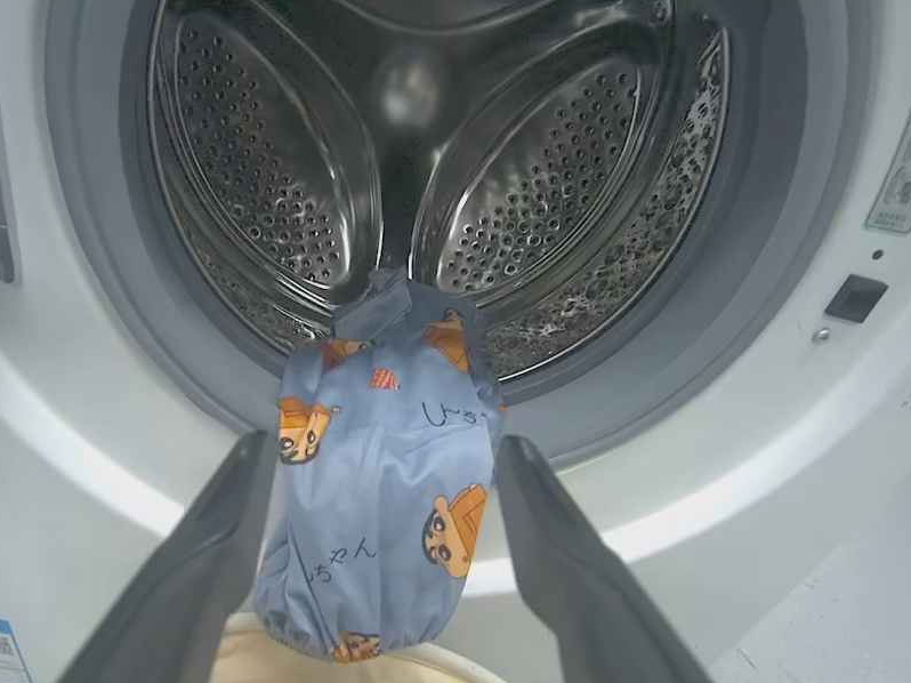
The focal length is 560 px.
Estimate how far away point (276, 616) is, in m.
0.310
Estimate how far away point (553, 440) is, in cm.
32.3
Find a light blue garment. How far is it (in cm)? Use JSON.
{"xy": [389, 392], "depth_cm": 32.8}
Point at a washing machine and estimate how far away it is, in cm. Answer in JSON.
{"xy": [765, 198], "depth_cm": 25.0}
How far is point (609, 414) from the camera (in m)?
0.312
